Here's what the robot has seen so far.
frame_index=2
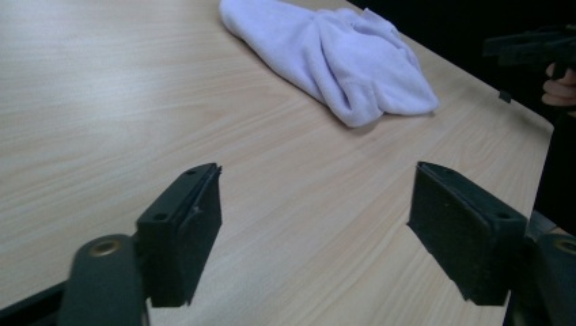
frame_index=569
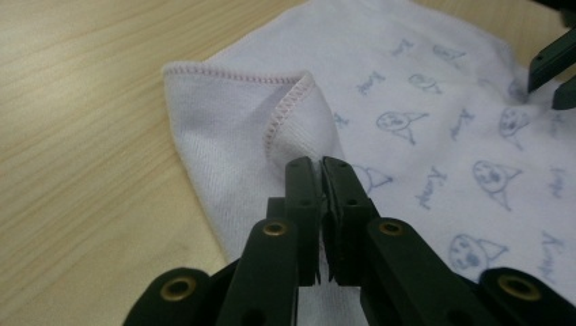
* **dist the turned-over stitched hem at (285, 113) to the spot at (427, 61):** 0.150 m
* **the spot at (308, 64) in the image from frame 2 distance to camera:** 0.326 m
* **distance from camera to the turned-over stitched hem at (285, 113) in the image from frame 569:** 0.117 m
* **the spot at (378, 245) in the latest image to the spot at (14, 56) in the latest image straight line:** 0.198 m
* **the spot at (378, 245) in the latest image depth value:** 0.065 m
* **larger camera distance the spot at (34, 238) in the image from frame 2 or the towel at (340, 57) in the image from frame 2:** the towel at (340, 57) in the image from frame 2
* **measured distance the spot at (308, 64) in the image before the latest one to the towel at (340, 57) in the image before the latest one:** 0.035 m
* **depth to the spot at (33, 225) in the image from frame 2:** 0.150 m
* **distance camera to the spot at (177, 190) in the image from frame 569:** 0.124 m
